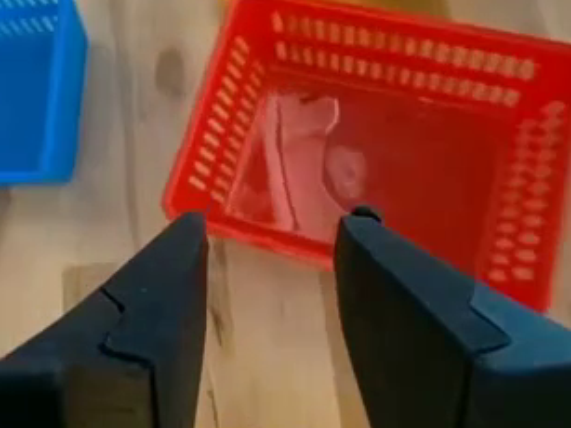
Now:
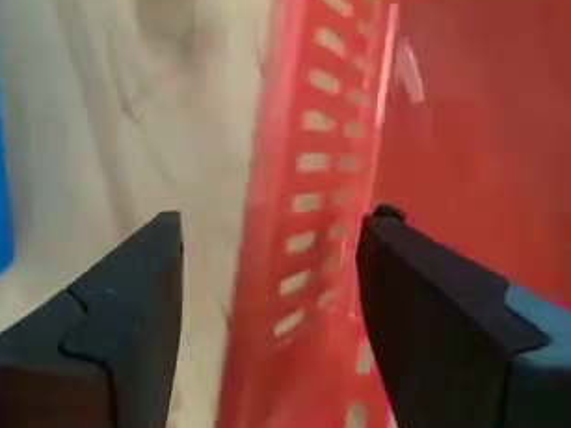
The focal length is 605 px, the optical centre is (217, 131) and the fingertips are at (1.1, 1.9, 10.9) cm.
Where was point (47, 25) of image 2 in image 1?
[111, 74]
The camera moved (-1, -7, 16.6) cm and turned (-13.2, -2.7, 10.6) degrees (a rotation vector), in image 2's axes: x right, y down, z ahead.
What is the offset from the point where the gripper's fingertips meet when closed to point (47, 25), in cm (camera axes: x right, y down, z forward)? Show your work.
In image 1: (111, 74)
Lens distortion: small
Without the rotation = (111, 74) rotated by (13.2, 2.7, -10.6) degrees = (114, -51)
Disparity in y = -51 - 25 = -76 px
Pixels from centre = -51 - 131 = -182 px
Depth = (focal length * move down - pixels from centre * move ahead) / disparity = (605 * (-7) - (-182) * 16.6) / (-76) = (-4235 - (-3021.2)) / (-76) = -1213.8 / (-76) = 16.0 cm
Right of the camera = (x - centre x) * depth / focal length = (47 - 217) * 16.0 / 605 = -4.5 cm
Down from the camera = (y - centre y) * depth / focal length = (25 - 131) * 16.0 / 605 = -2.8 cm
Offset = (right, down, depth) - fingertips = (-4.5, -2.8, 16.0) - (1.1, 1.9, 10.9) = (-5.6, -4.7, 5.1) cm
Would the fingertips close on that exact spot? no
